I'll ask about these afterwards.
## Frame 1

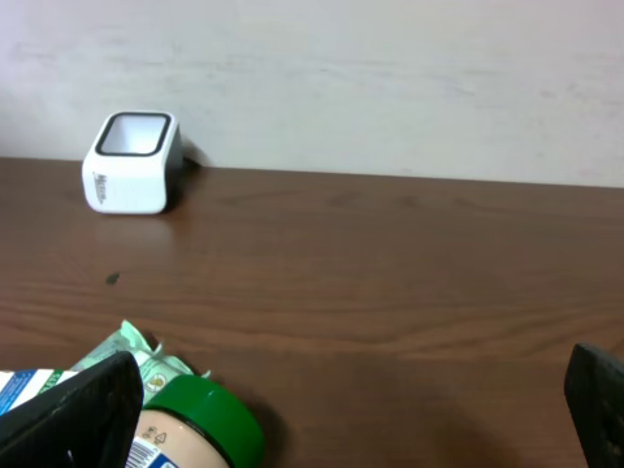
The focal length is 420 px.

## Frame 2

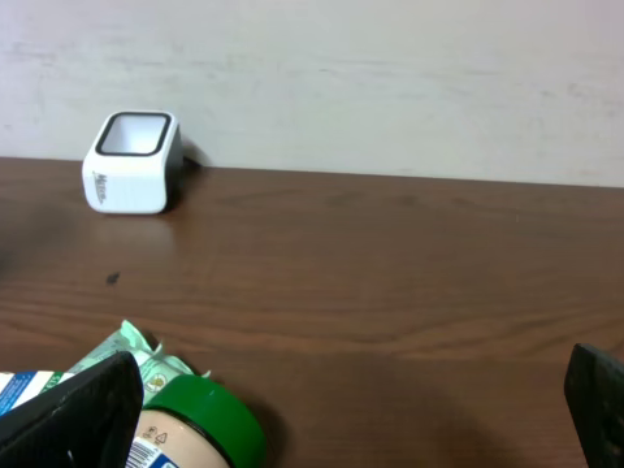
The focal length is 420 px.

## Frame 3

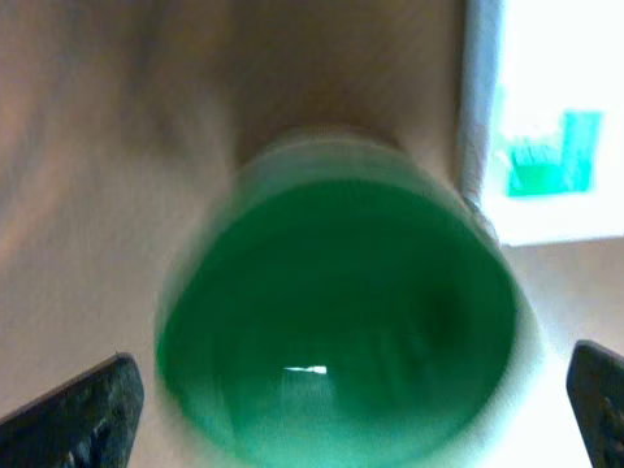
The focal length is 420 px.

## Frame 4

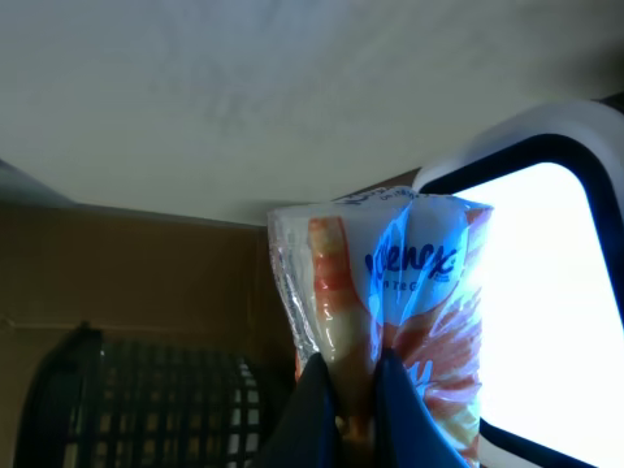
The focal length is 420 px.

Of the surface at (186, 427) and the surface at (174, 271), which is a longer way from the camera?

The surface at (174, 271)

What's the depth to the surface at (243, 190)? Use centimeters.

51.1 centimeters

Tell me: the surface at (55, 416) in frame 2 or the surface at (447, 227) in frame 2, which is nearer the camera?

The surface at (55, 416) in frame 2

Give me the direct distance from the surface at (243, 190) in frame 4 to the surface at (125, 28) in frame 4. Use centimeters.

34.4 centimeters

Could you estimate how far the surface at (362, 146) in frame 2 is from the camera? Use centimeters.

60.1 centimeters

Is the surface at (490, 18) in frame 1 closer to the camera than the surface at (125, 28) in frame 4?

No

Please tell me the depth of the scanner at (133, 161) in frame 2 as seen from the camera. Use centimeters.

47.5 centimeters

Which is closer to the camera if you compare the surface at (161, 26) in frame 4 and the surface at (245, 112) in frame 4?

The surface at (161, 26) in frame 4

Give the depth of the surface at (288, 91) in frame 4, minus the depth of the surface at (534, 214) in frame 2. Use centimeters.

-31.3 centimeters

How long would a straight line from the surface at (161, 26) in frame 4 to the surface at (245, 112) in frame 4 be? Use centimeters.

8.6 centimeters

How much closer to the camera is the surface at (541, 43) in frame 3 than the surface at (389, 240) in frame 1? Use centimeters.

32.9 centimeters

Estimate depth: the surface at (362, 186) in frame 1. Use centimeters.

57.1 centimeters

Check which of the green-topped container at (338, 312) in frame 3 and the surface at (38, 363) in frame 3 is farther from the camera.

The surface at (38, 363) in frame 3

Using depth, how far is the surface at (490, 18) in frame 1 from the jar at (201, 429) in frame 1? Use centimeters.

52.6 centimeters

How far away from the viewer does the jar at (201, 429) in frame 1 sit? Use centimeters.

20.1 centimeters

